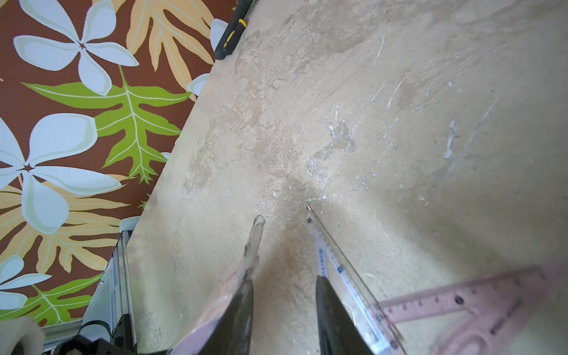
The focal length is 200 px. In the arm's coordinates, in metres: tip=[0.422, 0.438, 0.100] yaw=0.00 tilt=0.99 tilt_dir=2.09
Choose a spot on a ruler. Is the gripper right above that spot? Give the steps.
Ruler: pixel (341, 270)
Going straight down, the gripper lands at: (349, 276)
Gap right in the picture ≈ -0.006 m
Gap up in the picture ≈ 0.004 m
Picture right, in the arm's axes = (cos(yaw), sin(yaw)) = (cos(0.00), sin(0.00)) = (1.000, 0.000)
Picture up, in the arm's axes = (-sin(yaw), cos(yaw)) = (0.000, 1.000)
Move = gap right × picture right + gap up × picture up = -0.006 × (1.000, 0.000) + 0.004 × (0.000, 1.000) = (-0.006, 0.004) m
Goal = tip + move = (0.422, 0.438) + (-0.006, 0.004) = (0.416, 0.442) m
Distance to move = √((-0.006)² + 0.004²) = 0.007 m
Lined up (within 0.02 m)? 0.007 < 0.02, so yes
